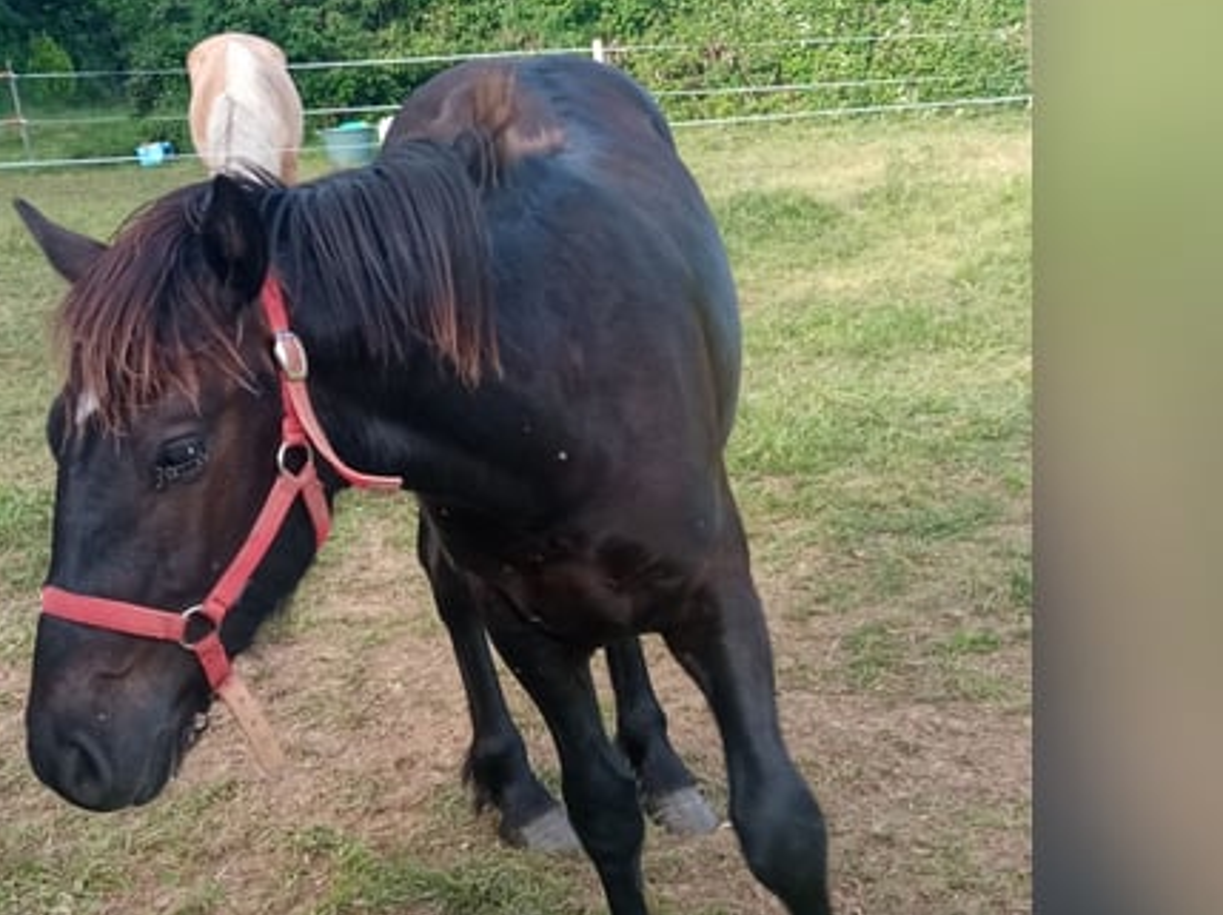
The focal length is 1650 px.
Q1. 0.5 meters wide hole, the red halter pass or not
True or false?
A1. true

Q2. Looking at this photo, what's the depth of the black horse? Report lengths in metres. Number only.
A2. 1.67

